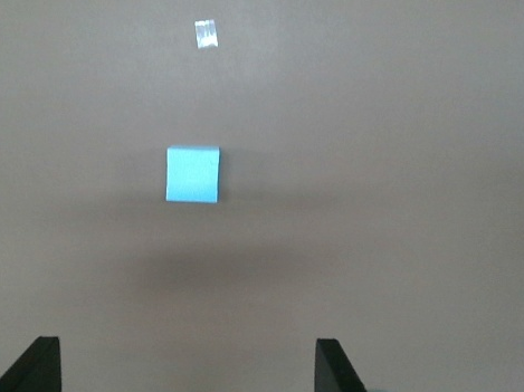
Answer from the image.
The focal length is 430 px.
Q: In the end effector frame, what up/down move lines me up with the small matte sky-blue cube @ (x=192, y=166) (cm)?
A: Looks like 5.0cm up.
Q: How far back from the lens is the small matte sky-blue cube @ (x=192, y=166) (cm)?
A: Maybe 53.3cm.
